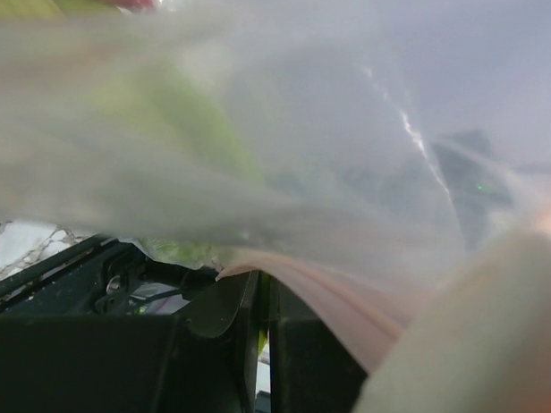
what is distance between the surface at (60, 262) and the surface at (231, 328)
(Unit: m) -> 0.331 m
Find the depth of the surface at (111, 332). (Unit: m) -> 0.033 m
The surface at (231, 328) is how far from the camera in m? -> 0.064 m
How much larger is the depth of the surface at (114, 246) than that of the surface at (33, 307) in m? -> 0.101 m
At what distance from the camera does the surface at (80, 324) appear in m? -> 0.033 m
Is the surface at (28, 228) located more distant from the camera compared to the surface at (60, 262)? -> no
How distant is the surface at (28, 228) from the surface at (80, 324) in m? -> 0.305 m
